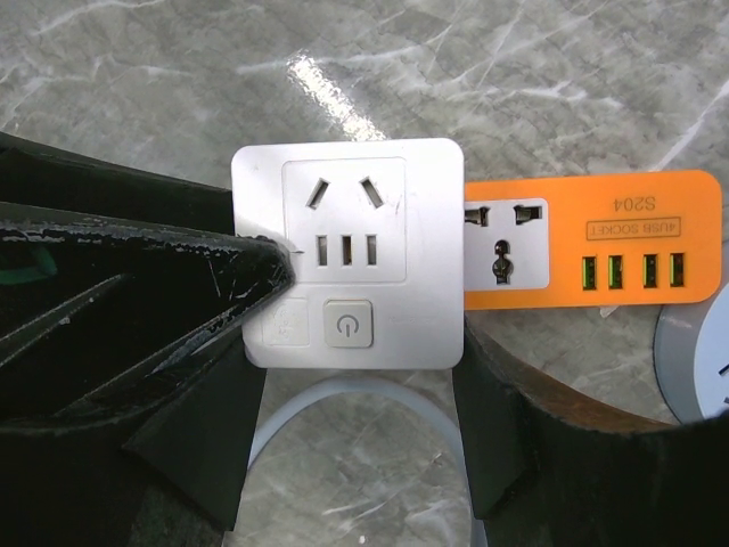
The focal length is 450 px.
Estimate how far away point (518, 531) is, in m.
0.078
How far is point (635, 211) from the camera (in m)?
0.163
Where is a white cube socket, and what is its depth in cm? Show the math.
Location: (366, 213)
Edges: (347, 143), (347, 368)
Size in the image = 368 - 143 = 225 px
Physical size ~ 5.7 cm
Depth = focal length * physical size / size in the image = 450 * 5.7 / 225 = 11.4 cm
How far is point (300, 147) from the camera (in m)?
0.112
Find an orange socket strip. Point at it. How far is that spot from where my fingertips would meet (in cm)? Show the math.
Where the fingertips would meet: pixel (356, 326), depth ~ 14.9 cm
Orange socket strip: pixel (629, 238), depth ~ 16.4 cm
Ahead = object depth - fingertip depth = 16.4 - 14.9 = 1.5 cm
Right of the fingertips ~ 10.0 cm
Down from the fingertips ~ -3.0 cm
Straight-line distance = sqrt(ahead**2 + right**2 + down**2) = sqrt(1.5**2 + 10.0**2 + (-3.0)**2) = 10.5 cm
